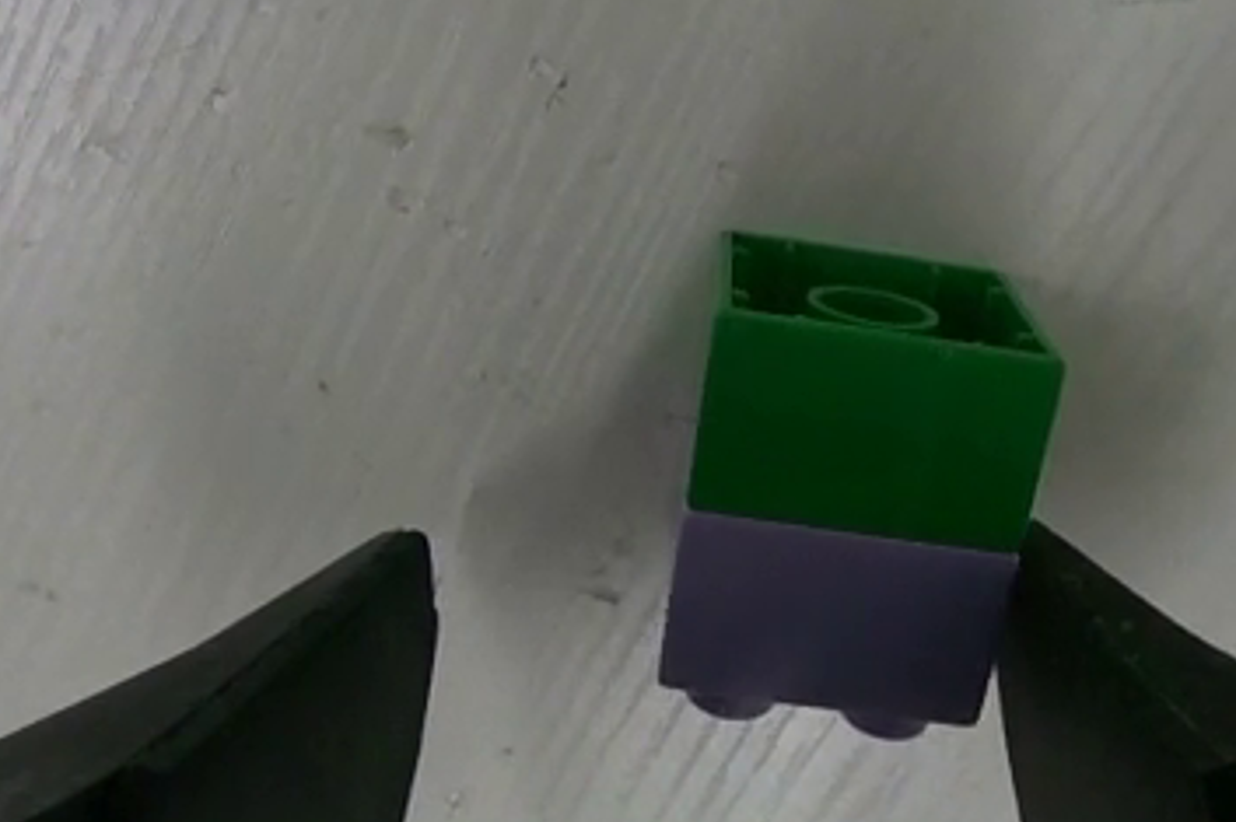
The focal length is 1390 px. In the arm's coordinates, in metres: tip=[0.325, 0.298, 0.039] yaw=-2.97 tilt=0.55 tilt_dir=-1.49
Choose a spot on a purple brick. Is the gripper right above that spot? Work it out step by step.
Purple brick: at (873, 631)
Where the gripper would land: (711, 559)
Offset right in the image ≈ 0.014 m
Offset up in the image ≈ 0.002 m
Image right, in the arm's axes = (cos(yaw), sin(yaw)) = (cos(-2.97), sin(-2.97)) = (-0.985, -0.171)
Image up, in the arm's axes = (-sin(yaw), cos(yaw)) = (0.171, -0.985)
Move = offset right × image right + offset up × image up = 0.014 × (-0.985, -0.171) + 0.002 × (0.171, -0.985) = (-0.013, -0.004) m
Goal = tip + move = (0.325, 0.298) + (-0.013, -0.004) = (0.312, 0.294) m
Distance to move = √((-0.013)² + (-0.004)²) = 0.014 m
Lined up (within 0.02 m)? 0.014 < 0.02, so yes
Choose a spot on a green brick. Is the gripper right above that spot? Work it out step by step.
Green brick: at (880, 386)
Where the gripper would land: (711, 559)
Offset right in the image ≈ 0.016 m
Offset up in the image ≈ 0.026 m
Image right, in the arm's axes = (cos(yaw), sin(yaw)) = (cos(-2.97), sin(-2.97)) = (-0.985, -0.171)
Image up, in the arm's axes = (-sin(yaw), cos(yaw)) = (0.171, -0.985)
Move = offset right × image right + offset up × image up = 0.016 × (-0.985, -0.171) + 0.026 × (0.171, -0.985) = (-0.011, -0.028) m
Goal = tip + move = (0.325, 0.298) + (-0.011, -0.028) = (0.314, 0.270) m
Distance to move = √((-0.011)² + (-0.028)²) = 0.030 m
Lined up (within 0.02 m)? 0.030 ≥ 0.02, so no
